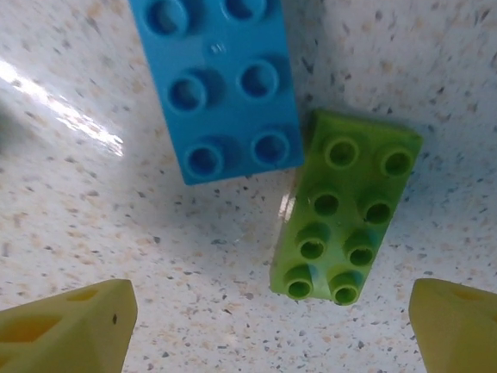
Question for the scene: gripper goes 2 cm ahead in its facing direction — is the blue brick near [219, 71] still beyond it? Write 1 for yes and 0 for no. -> 0
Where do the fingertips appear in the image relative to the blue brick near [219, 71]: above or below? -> Below
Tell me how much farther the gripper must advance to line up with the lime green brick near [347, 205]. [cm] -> 1.8 cm
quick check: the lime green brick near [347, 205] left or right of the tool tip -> Right
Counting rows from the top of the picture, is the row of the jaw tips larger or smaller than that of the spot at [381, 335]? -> Smaller
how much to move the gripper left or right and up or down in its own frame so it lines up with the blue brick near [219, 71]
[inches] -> 0.5 in left, then 2.3 in up
